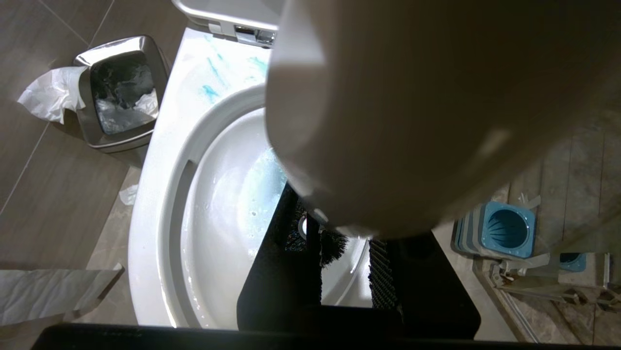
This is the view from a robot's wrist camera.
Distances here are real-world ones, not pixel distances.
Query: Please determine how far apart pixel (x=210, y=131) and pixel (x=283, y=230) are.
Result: Around 16.5 inches, point to point.
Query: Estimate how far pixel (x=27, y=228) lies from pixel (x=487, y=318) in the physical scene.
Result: Best guess: 40.7 inches.
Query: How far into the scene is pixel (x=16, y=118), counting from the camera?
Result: The depth is 21.8 inches.
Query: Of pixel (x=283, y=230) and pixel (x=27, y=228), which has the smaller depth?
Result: I'd say pixel (x=283, y=230).
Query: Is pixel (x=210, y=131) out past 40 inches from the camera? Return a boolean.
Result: false
